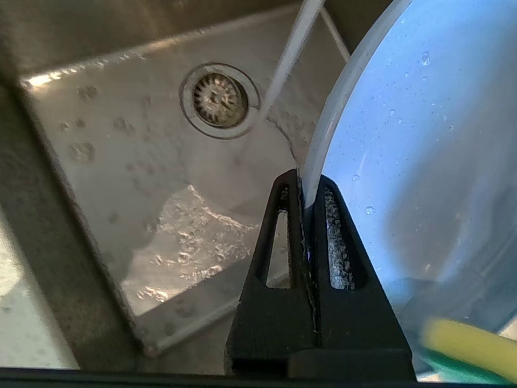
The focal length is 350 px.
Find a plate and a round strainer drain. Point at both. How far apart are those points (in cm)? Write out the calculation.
Plate: at (459, 162), depth ≈ 18.1 cm
Round strainer drain: at (219, 101), depth ≈ 51.7 cm
Gap in the image plane ≈ 21.0 cm
Depth gap = 51.7 − 18.1 = 33.6 cm
Straight-line distance = √(gap in the image plane² + depth gap²) = √(21.0² + 33.6²) = 39.6 cm
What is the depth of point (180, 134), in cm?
48.9
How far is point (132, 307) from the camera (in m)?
0.428
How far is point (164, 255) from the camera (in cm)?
45.1
